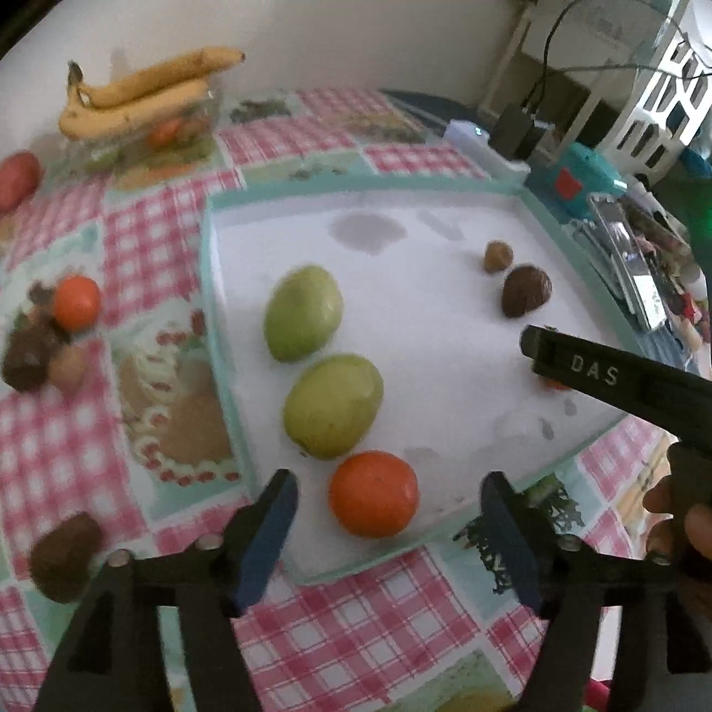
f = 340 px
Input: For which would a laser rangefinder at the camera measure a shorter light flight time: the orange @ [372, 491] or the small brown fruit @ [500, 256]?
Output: the orange
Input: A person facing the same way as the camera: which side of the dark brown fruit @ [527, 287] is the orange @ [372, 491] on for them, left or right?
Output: left
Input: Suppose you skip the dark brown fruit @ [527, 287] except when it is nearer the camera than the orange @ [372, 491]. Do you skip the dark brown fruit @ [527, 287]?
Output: yes
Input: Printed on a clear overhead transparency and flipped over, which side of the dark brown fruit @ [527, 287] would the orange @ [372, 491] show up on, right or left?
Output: right
